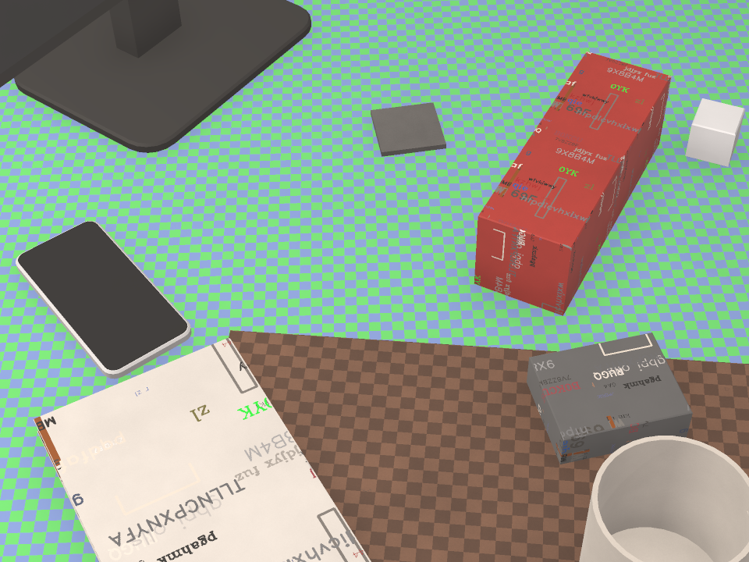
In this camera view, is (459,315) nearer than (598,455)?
No

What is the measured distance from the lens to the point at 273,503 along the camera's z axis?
0.831 meters

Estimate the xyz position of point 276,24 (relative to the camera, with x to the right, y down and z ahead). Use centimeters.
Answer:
(-8.5, -22.1, 116.8)

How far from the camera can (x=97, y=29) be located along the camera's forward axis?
3.830 feet

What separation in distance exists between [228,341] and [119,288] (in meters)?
0.101

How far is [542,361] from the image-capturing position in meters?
0.885

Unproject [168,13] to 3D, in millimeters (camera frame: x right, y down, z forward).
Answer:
(-175, -227, 1146)

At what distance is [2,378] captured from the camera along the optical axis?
0.921 metres

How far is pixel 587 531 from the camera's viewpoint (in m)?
0.754

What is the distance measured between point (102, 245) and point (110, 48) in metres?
0.234

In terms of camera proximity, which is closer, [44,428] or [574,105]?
[44,428]

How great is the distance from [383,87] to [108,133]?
0.228 metres

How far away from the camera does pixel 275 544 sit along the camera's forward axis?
0.811 metres

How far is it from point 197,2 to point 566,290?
46.3 centimetres

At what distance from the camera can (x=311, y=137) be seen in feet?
3.551

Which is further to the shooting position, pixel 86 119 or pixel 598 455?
pixel 86 119

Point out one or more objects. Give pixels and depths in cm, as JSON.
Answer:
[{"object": "tile", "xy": [408, 129], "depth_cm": 108.0}, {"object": "box", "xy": [606, 396], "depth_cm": 86.5}]

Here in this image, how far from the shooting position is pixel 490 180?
1045 millimetres
